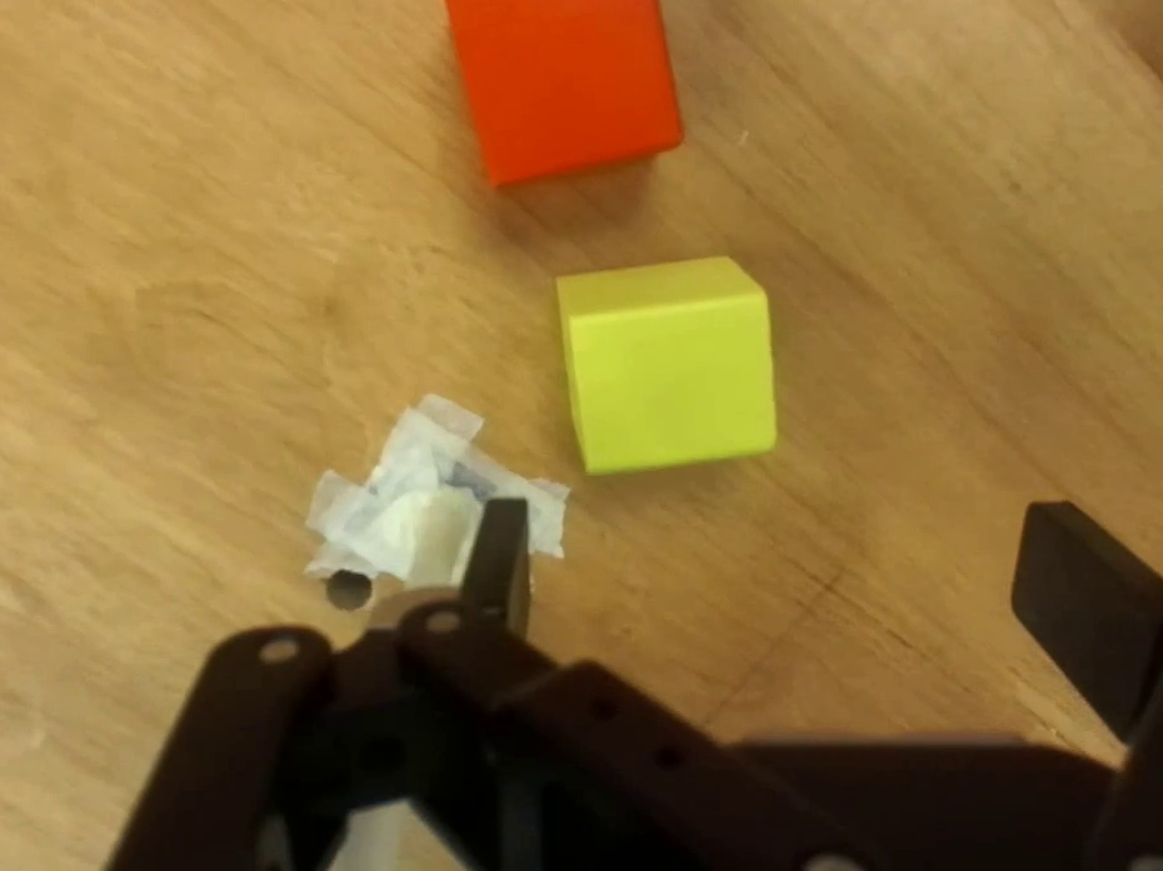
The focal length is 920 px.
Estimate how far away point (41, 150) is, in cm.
16.4
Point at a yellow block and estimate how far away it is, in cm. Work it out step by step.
Position in the image: (673, 378)
Edges: (567, 377), (771, 352)
Apparent size = sqrt((771 - 567)^2 + (377 - 352)^2) = 206 px
Physical size: about 3.5 cm
Depth = focal length * physical size / apparent size = 920 * 3.5 / 206 = 15.6 cm
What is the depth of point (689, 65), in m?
0.17
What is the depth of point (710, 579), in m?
0.20
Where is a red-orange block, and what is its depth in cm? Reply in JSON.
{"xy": [564, 74], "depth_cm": 14.2}
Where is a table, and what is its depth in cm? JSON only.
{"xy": [163, 339], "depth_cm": 17.3}
